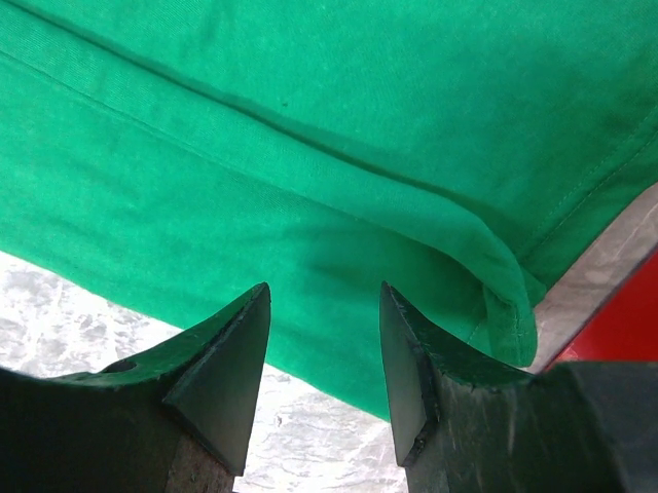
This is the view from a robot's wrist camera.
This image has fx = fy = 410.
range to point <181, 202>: 17 centimeters
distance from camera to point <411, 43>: 14 centimeters
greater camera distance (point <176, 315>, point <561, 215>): point <176, 315>
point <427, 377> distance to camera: 7 centimeters
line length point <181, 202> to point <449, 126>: 11 centimeters
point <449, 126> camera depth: 15 centimeters
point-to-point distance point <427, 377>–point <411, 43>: 11 centimeters
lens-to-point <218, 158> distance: 16 centimeters
